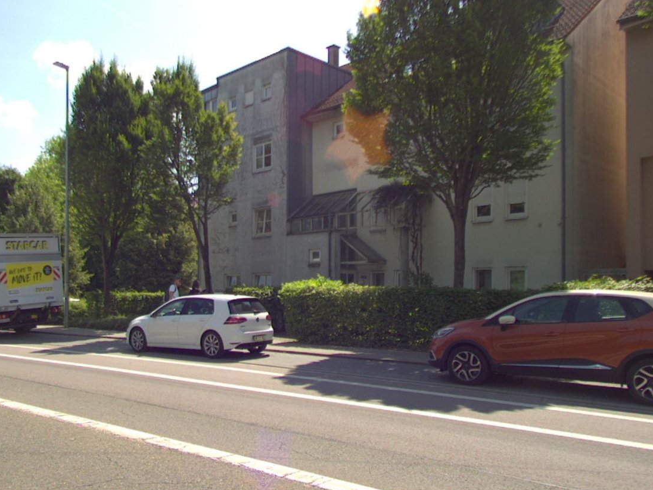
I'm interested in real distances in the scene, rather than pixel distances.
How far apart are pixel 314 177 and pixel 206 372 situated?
15.5 m

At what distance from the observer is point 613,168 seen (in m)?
22.0

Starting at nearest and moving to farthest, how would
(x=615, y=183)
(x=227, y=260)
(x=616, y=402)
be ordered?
(x=616, y=402) < (x=615, y=183) < (x=227, y=260)

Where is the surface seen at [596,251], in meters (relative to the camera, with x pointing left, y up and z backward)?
(-8.44, -0.24, -20.28)

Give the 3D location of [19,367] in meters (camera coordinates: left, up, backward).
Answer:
(6.24, -2.41, -11.30)

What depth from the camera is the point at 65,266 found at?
22165 millimetres

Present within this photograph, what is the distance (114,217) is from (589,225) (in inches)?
678

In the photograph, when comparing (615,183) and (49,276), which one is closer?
(49,276)

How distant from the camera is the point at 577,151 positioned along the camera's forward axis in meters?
19.4

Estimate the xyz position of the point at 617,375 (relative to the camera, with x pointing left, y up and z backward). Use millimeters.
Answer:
(-4090, -1830, -9023)

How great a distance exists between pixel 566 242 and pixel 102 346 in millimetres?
14225

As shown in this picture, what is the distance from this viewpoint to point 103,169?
21933 mm

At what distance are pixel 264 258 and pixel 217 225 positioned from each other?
3.59 metres

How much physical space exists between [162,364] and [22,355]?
4422 mm

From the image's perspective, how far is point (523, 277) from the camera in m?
20.2

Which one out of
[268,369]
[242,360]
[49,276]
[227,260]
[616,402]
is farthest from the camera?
[227,260]

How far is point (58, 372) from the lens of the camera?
10.6 m

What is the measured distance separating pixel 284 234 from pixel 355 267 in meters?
3.26

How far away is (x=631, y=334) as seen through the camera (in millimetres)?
8995

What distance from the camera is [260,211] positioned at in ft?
85.2

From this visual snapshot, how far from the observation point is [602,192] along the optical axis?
21.0m

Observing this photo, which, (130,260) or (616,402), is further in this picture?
(130,260)

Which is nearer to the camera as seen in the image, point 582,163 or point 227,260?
point 582,163
